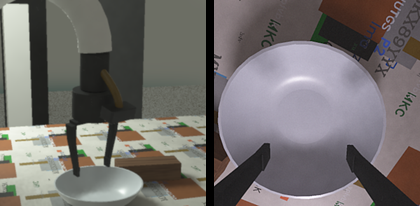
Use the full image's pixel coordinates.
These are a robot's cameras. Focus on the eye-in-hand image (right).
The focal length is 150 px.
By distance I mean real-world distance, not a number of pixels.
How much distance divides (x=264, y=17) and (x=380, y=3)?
0.134 meters

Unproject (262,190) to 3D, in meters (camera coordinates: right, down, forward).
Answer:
(-0.084, 0.135, 0.223)

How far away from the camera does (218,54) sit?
176mm

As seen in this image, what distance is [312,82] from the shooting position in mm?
182

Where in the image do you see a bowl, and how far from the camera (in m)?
(302, 117), 0.193 m

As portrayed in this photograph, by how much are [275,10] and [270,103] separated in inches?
4.35

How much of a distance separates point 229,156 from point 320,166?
110 millimetres

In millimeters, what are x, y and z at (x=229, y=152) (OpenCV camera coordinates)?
(-97, 55, 159)

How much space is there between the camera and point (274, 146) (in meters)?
0.196

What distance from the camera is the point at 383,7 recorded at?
170mm

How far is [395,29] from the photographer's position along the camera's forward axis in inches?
6.91

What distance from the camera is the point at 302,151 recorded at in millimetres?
203

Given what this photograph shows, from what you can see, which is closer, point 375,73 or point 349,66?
point 349,66

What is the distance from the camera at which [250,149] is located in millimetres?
178

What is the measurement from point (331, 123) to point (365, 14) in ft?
0.449

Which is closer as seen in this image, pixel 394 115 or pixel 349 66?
pixel 349 66

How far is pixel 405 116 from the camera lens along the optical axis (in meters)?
0.201
